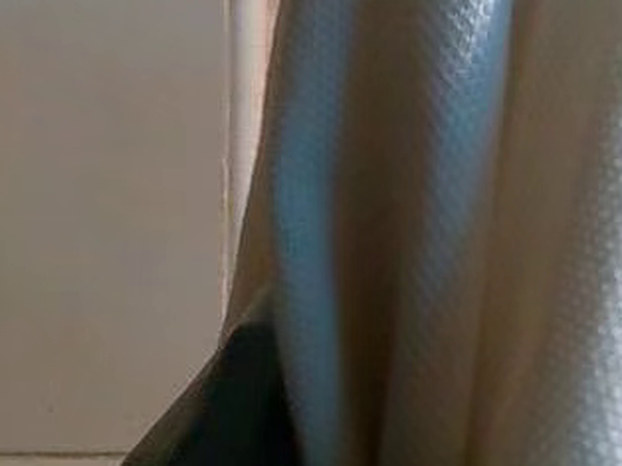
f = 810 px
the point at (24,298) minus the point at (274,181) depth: 9.5 inches
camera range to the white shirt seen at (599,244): 2.1 inches
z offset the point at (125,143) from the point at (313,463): 9.1 inches
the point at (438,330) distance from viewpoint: 2.4 inches
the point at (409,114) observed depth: 2.4 inches
